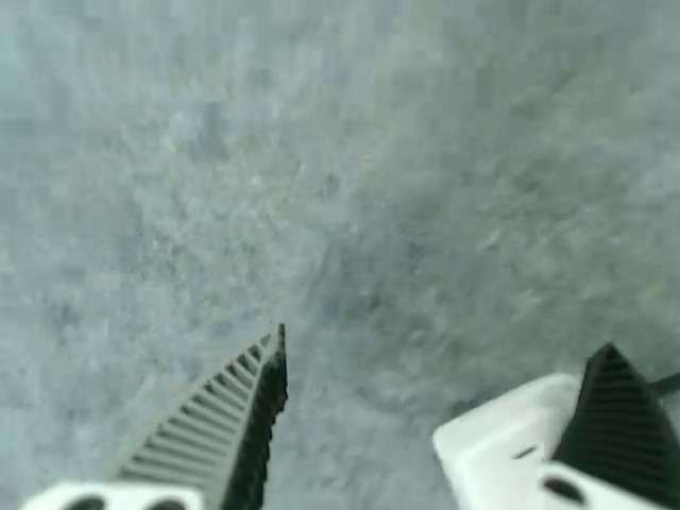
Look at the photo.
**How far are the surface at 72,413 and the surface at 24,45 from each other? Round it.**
Going straight from the surface at 72,413 to the surface at 24,45 covers 12 cm.

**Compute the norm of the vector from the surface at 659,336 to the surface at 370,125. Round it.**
Measured in 3D, the distance from the surface at 659,336 to the surface at 370,125 is 11 cm.

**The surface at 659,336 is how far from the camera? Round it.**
In this image, the depth of the surface at 659,336 is roughly 15 cm.

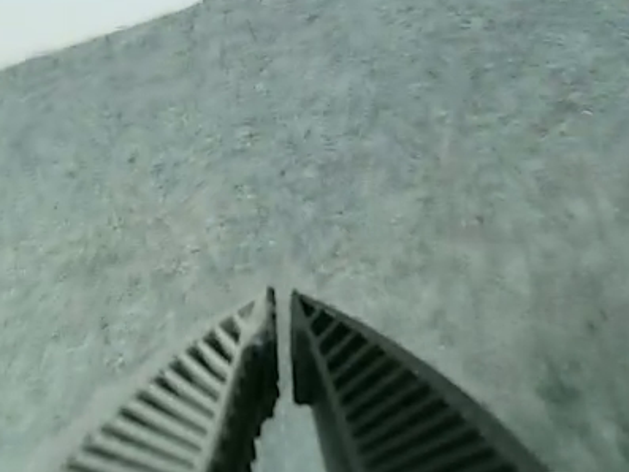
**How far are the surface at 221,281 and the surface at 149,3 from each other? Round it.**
Going straight from the surface at 221,281 to the surface at 149,3 covers 22 cm.

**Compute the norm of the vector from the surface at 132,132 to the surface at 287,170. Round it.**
Measured in 3D, the distance from the surface at 132,132 to the surface at 287,170 is 11 cm.

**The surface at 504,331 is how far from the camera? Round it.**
In this image, the depth of the surface at 504,331 is roughly 26 cm.

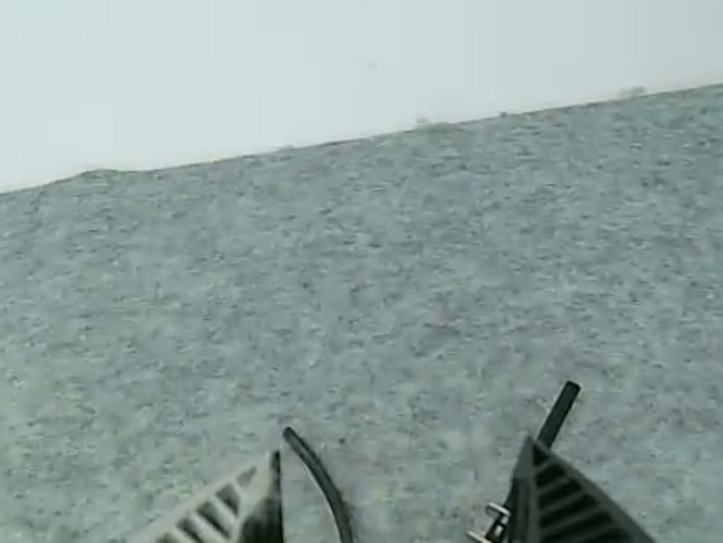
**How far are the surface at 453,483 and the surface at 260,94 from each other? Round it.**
Going straight from the surface at 453,483 to the surface at 260,94 covers 26 cm.

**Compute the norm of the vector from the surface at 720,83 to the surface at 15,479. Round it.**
Measured in 3D, the distance from the surface at 720,83 to the surface at 15,479 is 41 cm.

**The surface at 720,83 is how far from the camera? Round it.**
In this image, the depth of the surface at 720,83 is roughly 48 cm.

